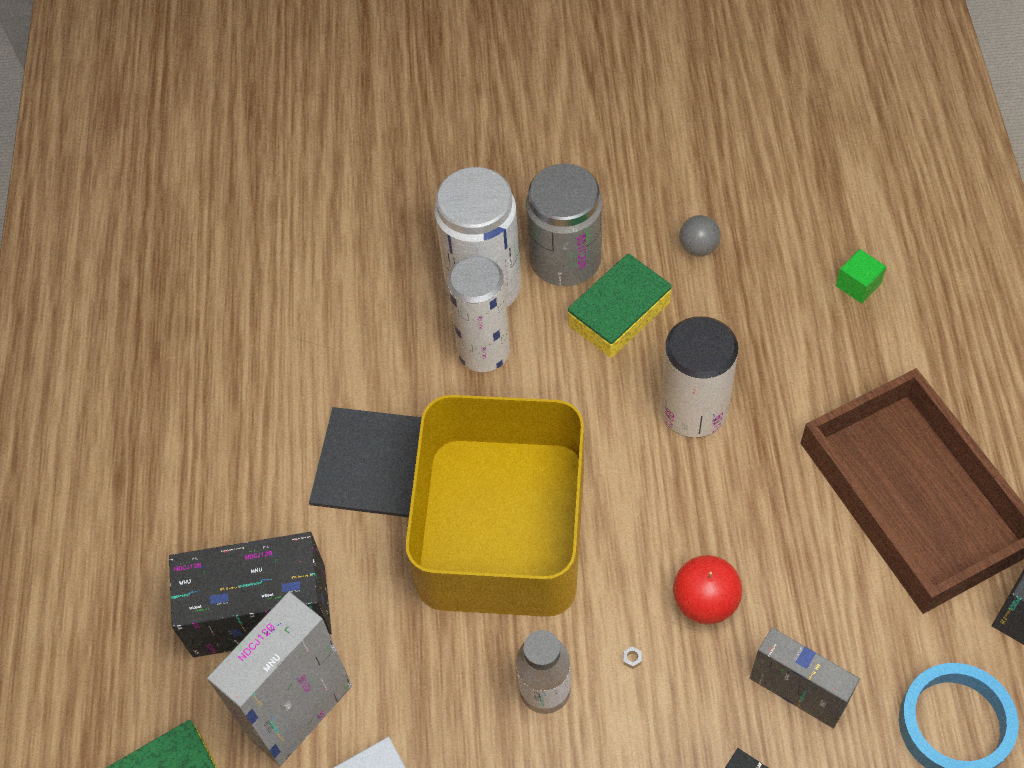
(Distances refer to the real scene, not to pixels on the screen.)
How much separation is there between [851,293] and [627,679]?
1.534ft

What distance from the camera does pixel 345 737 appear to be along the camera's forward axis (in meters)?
1.263

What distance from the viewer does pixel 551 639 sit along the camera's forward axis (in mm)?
1187

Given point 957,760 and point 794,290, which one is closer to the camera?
point 957,760

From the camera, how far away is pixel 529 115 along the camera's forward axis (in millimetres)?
1609

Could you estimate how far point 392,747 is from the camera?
1235 mm

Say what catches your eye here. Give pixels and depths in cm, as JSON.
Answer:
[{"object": "jar", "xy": [564, 224], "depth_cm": 139.7}]

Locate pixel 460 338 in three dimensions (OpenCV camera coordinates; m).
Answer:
(-0.050, -0.044, 1.399)

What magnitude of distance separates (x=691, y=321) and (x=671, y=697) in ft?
1.108

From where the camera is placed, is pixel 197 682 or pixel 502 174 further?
pixel 502 174

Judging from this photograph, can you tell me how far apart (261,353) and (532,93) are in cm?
43.6

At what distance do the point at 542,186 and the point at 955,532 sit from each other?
51.0 centimetres

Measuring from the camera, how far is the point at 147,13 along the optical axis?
67.51 inches

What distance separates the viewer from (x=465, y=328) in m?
1.373

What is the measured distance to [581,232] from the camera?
55.48 inches

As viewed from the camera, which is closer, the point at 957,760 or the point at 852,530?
the point at 957,760

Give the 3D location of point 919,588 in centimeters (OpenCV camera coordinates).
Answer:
(36.1, 18.1, 127.7)

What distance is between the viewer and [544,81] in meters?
1.633
